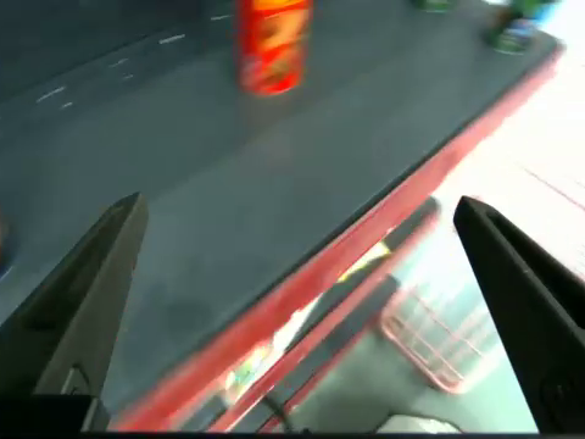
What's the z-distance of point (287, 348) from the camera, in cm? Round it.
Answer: 71 cm
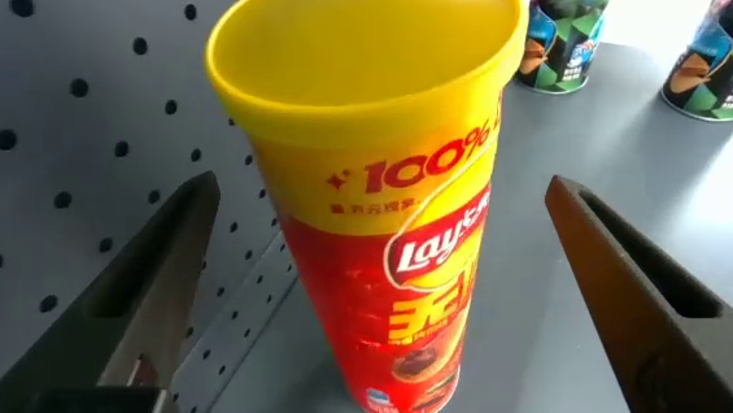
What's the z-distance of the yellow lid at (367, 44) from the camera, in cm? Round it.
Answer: 9 cm
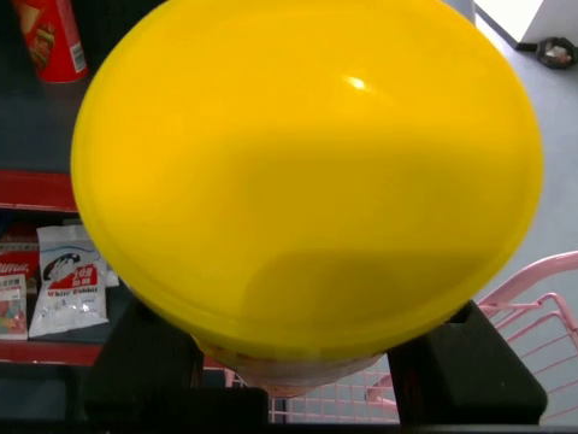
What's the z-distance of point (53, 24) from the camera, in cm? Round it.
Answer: 44 cm
